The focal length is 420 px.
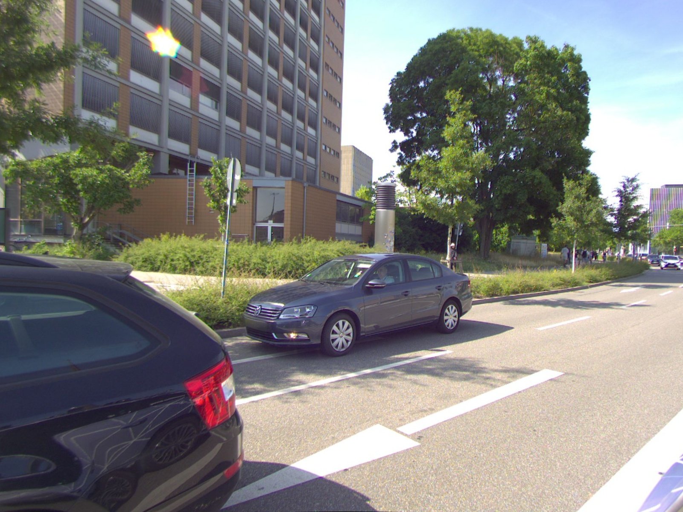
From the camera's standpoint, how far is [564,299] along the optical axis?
13714 mm

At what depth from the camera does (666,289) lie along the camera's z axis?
1821cm

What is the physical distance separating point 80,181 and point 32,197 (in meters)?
2.93

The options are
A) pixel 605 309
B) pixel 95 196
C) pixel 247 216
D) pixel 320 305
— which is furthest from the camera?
pixel 247 216

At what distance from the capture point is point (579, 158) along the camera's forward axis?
30010 millimetres

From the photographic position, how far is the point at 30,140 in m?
7.12

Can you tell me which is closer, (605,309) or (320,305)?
(320,305)

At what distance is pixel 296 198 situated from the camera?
25.4 m

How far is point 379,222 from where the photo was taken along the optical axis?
20.0 metres

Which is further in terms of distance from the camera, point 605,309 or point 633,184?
point 633,184

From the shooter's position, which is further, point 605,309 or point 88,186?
point 88,186

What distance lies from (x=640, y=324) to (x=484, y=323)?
3.54 m

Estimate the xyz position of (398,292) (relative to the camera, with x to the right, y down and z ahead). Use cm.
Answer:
(93, 56, 683)

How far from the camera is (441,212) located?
12761mm

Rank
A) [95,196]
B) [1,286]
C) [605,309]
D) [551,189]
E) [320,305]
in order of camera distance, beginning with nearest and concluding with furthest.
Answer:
1. [1,286]
2. [320,305]
3. [605,309]
4. [95,196]
5. [551,189]

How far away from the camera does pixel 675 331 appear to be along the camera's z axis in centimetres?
816

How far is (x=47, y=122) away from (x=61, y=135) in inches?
11.3

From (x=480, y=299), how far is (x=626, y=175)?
24.3m

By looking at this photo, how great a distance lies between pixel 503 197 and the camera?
2986 cm

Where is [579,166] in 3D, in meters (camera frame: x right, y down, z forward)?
(17.22, -6.24, 30.33)

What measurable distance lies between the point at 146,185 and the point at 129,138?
22626 mm

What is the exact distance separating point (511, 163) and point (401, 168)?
16.7 metres

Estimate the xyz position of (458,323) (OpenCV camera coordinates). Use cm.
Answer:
(245, 135, 880)
